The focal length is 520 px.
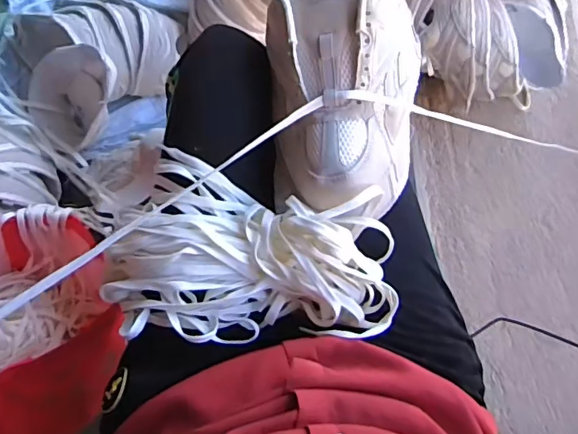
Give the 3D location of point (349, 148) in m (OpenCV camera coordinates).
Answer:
(0.050, -0.057, 0.430)

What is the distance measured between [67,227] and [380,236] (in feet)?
1.521

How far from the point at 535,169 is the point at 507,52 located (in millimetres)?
240

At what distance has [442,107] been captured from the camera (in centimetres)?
97.7

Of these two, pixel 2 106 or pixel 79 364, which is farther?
pixel 2 106

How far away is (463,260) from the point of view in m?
0.940

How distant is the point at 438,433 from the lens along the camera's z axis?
0.380m

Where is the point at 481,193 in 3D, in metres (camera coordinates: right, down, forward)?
(0.354, -0.044, 0.947)

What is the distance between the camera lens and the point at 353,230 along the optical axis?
457 millimetres

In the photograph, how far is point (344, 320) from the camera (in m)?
0.458

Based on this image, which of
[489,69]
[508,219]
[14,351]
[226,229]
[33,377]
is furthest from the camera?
[508,219]

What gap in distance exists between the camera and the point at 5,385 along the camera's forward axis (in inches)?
22.08

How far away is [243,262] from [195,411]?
0.122 m

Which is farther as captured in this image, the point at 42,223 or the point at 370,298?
the point at 42,223

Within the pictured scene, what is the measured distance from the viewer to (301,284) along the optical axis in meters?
0.421

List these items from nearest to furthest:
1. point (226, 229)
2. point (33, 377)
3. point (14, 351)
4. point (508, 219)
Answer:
point (226, 229) < point (33, 377) < point (14, 351) < point (508, 219)

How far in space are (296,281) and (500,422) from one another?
2.216 ft

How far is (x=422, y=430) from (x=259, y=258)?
7.15 inches

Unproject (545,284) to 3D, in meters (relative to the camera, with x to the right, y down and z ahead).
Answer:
(0.459, 0.121, 0.923)

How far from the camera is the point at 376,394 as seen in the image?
0.386 meters

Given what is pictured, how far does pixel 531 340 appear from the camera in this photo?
909 millimetres

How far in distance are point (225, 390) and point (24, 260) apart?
469 mm

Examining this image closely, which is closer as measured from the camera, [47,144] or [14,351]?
[14,351]
